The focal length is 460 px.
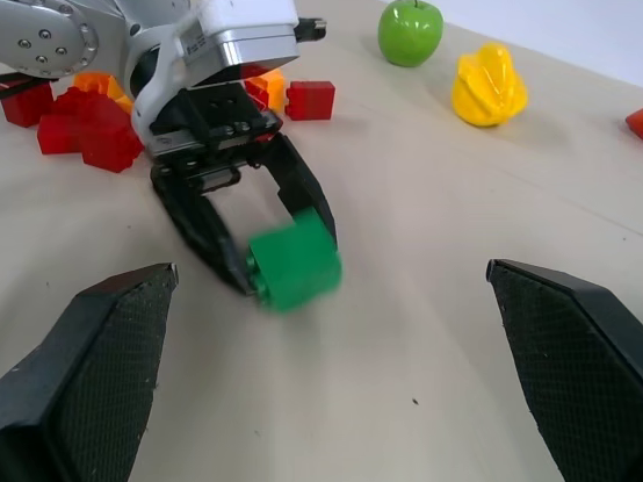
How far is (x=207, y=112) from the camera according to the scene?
0.23 meters

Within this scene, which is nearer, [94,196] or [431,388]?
[431,388]

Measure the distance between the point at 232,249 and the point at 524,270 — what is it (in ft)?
0.52

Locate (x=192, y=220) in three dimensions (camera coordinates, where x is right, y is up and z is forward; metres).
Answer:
(-0.066, 0.011, 0.230)

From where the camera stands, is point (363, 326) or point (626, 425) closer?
point (626, 425)

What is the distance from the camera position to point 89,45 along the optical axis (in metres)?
0.24

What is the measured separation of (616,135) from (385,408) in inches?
16.66

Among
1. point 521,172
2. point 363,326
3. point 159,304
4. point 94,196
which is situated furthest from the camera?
point 521,172

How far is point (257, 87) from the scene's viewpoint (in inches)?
15.32

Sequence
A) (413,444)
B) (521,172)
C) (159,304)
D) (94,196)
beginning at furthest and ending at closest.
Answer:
(521,172) > (94,196) > (413,444) > (159,304)

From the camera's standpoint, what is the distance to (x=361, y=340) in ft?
0.75

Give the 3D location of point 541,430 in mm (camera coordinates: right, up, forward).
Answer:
(40, -34, 82)

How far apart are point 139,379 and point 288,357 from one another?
0.14 metres

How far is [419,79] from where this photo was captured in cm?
52.0

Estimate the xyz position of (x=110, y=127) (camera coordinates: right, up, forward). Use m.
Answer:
(-0.139, 0.075, 0.299)

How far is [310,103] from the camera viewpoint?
15.71 inches

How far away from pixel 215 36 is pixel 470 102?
33.0 cm

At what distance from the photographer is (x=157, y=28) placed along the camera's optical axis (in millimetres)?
244

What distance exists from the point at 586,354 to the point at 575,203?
1.091 ft

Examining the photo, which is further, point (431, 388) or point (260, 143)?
point (260, 143)

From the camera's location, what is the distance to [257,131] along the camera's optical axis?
246 mm

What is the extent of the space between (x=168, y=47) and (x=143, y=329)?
0.17m

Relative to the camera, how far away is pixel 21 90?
313mm
